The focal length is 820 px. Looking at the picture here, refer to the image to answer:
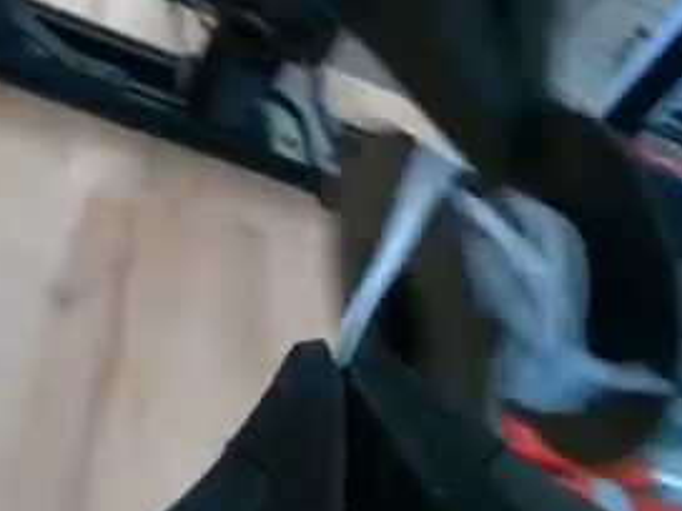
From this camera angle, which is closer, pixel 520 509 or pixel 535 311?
pixel 520 509

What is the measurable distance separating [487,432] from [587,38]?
15.139 feet

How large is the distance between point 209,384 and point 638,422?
0.882ft

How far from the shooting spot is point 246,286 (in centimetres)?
44.9

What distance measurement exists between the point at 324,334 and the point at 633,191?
32.1cm

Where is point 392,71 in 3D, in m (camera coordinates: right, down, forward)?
(0.010, -0.039, 0.169)

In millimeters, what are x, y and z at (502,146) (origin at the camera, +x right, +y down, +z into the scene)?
(30, -21, 155)

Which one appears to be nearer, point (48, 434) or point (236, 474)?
point (236, 474)

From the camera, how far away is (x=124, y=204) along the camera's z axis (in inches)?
17.48

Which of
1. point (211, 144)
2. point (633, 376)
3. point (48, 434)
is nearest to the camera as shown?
point (633, 376)

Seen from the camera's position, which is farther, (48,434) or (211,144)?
(211,144)

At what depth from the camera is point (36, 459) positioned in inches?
12.33

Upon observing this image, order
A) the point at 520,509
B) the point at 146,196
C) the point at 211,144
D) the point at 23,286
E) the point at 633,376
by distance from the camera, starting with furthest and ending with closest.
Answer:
the point at 211,144, the point at 146,196, the point at 23,286, the point at 633,376, the point at 520,509

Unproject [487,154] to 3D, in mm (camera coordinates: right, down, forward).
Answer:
(28, -20, 157)

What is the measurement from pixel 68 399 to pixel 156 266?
0.10 meters

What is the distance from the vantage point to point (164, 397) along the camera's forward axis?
1.207ft

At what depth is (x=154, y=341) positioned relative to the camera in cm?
38.7

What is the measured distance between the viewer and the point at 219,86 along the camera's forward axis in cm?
49.7

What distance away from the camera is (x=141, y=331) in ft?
1.27

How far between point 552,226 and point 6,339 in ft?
0.89

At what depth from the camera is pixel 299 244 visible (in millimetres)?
500

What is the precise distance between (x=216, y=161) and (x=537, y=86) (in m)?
0.38

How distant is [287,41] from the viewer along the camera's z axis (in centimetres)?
47.7
